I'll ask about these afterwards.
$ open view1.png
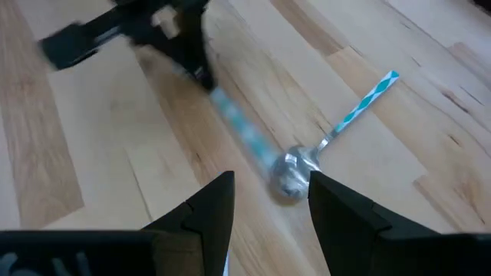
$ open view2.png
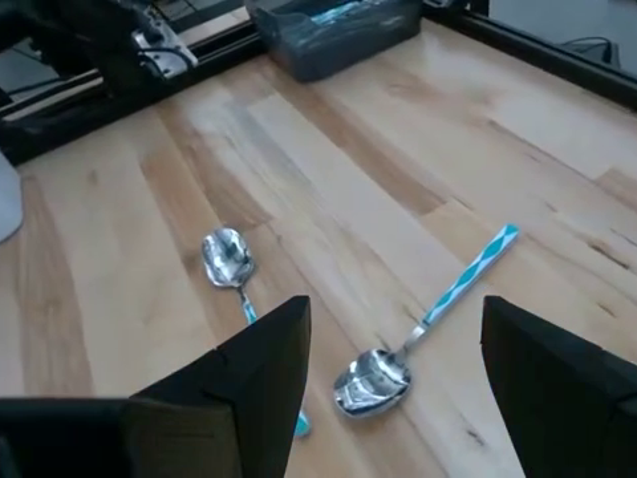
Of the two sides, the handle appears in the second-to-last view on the right.
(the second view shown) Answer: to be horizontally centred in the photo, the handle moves left.
